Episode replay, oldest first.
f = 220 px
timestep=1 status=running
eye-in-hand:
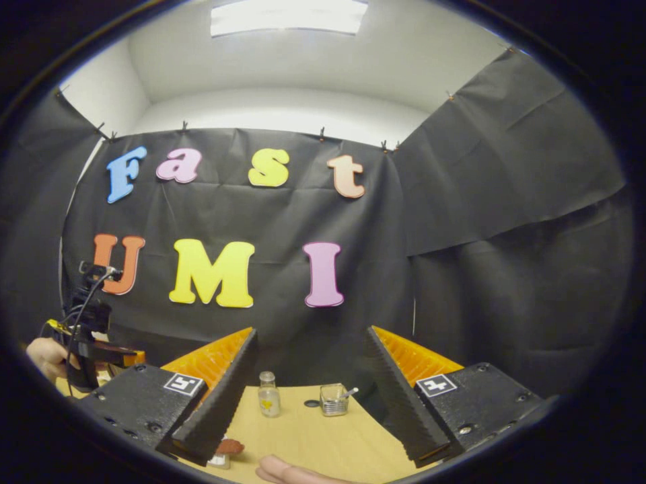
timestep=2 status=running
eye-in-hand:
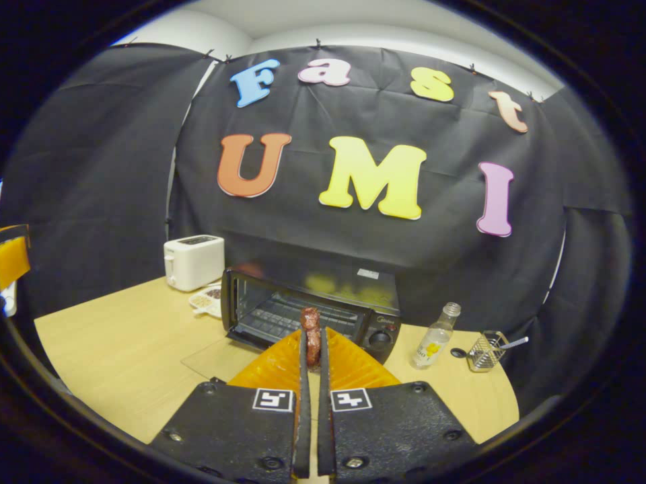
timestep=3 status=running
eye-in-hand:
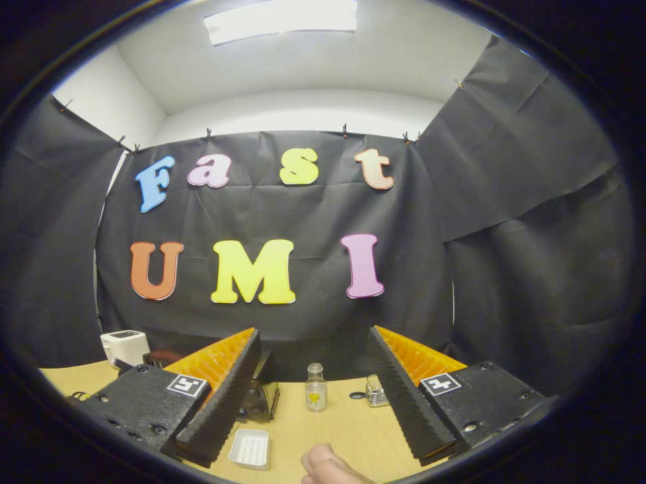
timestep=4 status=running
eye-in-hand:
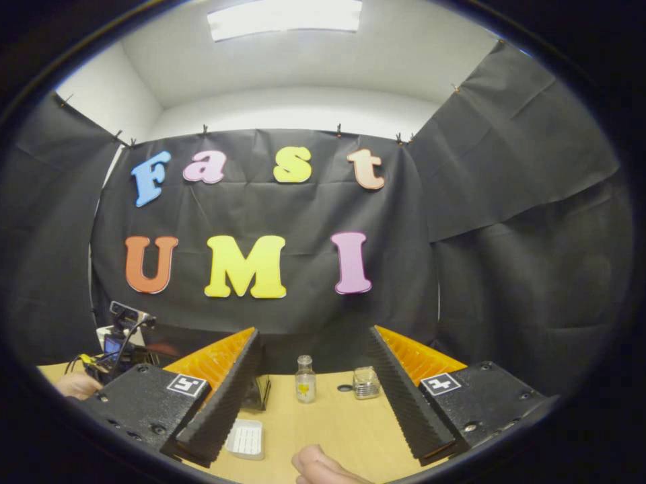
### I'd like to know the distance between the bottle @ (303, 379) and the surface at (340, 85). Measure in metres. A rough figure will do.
2.78 meters.

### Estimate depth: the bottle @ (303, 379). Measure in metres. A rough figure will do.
0.48 meters.

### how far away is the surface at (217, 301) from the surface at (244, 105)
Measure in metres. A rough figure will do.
1.95 meters.

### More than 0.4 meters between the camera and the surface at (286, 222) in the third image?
Yes.

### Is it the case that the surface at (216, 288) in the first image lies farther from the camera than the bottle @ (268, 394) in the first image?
Yes.

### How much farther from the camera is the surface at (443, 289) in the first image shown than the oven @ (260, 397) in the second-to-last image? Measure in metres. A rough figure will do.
0.39 meters.

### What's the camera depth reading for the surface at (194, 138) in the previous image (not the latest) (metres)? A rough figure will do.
0.98 meters.

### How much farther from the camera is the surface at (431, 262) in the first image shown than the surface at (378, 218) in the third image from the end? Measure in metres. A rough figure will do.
0.14 meters.

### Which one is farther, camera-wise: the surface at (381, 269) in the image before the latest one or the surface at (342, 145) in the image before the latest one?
The surface at (342, 145) in the image before the latest one.

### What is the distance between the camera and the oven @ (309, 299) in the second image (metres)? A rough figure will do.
0.36 meters.

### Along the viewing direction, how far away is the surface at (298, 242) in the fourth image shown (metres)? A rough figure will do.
0.93 meters.

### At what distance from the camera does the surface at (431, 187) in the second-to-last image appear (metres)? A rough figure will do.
1.04 meters.

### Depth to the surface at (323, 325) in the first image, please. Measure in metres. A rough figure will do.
0.85 meters.

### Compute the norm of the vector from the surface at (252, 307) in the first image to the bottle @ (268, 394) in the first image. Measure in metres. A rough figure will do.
0.42 meters.

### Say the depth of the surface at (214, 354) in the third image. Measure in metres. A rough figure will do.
0.10 meters.

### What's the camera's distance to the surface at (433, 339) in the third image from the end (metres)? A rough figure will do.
0.38 meters.

